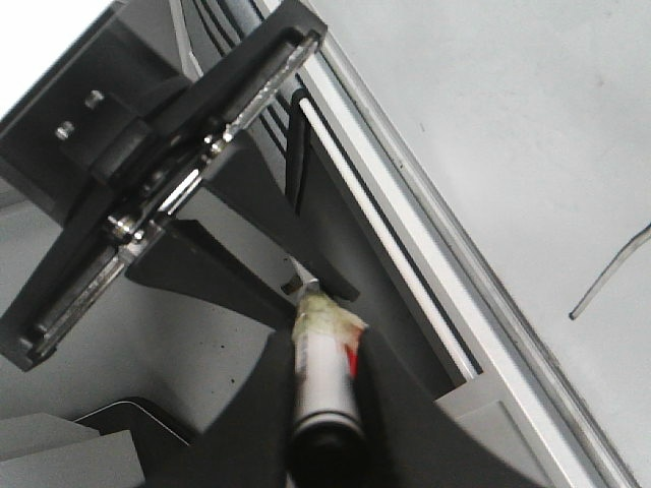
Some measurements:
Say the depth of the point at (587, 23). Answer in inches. 7.2 in from the camera.
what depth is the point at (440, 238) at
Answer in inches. Approximately 13.7 in.
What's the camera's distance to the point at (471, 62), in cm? It's 24.8 cm away.
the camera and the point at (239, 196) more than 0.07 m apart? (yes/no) yes
